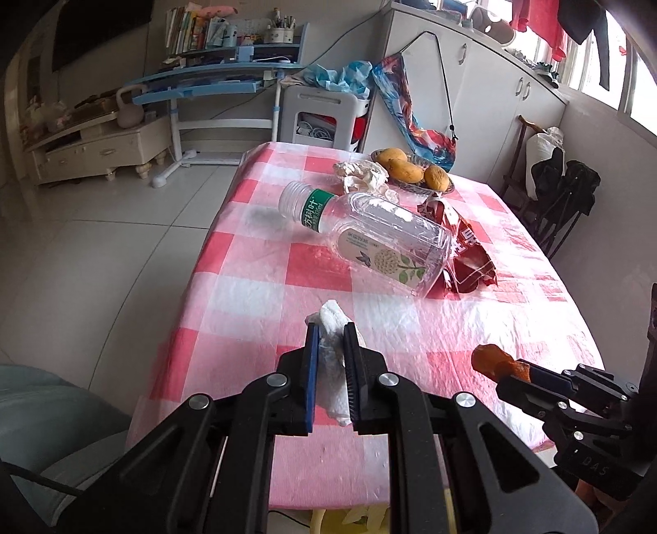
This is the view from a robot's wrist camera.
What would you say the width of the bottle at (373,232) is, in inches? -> 2.3 inches.
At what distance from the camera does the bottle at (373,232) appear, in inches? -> 7.7 inches.
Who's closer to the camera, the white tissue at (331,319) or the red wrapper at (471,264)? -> The white tissue.
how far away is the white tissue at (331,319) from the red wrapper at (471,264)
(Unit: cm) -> 18.6 centimetres.
